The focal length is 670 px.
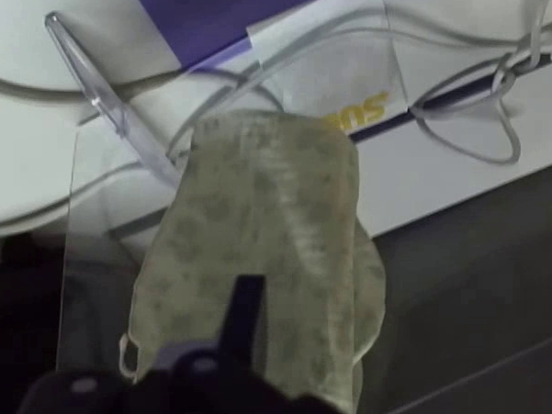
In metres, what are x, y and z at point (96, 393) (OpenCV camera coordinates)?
(-0.028, 0.029, 0.106)

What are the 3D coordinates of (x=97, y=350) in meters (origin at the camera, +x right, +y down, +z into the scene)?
(-0.176, 0.143, 0.680)

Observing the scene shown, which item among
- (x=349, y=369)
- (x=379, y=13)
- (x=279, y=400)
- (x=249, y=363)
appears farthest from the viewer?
(x=379, y=13)

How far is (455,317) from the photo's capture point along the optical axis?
76.9 centimetres

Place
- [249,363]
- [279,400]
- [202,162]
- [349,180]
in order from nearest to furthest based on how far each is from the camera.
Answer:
[279,400] < [249,363] < [349,180] < [202,162]

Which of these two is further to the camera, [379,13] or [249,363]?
[379,13]

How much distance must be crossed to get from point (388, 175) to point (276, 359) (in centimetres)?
47.6

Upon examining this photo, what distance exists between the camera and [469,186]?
0.803 metres

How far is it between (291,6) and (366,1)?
0.068m

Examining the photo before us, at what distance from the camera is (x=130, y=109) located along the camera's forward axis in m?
0.623

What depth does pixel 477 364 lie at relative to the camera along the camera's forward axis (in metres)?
0.731

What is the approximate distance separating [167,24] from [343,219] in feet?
1.064

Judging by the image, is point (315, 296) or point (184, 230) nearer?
point (315, 296)

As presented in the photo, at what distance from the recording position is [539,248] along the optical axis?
2.575 ft

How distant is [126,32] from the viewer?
581 mm

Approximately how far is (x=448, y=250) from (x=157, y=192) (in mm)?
357

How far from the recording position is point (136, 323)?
341mm

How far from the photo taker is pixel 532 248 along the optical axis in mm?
787

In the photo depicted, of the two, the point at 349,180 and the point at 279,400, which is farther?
the point at 349,180

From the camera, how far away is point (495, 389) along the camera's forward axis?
0.709 meters

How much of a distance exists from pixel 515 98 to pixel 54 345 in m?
0.543

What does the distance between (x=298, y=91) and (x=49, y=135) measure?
0.232 meters

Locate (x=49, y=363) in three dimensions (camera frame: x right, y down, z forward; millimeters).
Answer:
(-219, 153, 670)
